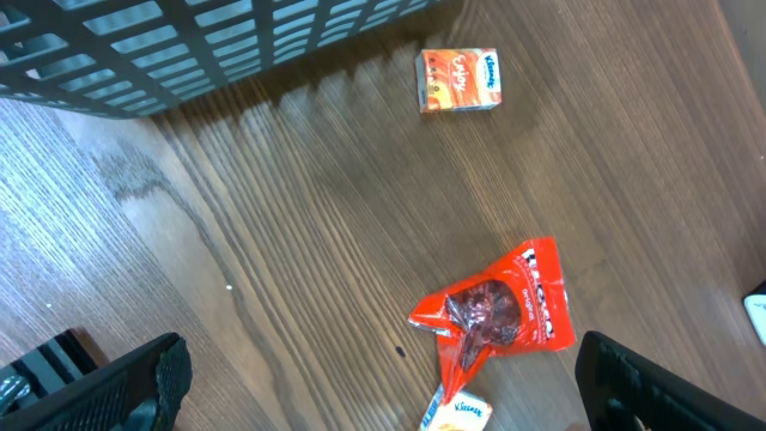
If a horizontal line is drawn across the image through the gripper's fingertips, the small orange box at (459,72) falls above it.
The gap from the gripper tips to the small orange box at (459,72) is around 306mm.
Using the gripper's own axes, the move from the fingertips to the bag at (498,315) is 101mm to the right, 155mm down and 197mm forward.
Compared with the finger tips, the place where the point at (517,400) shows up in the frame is lower.
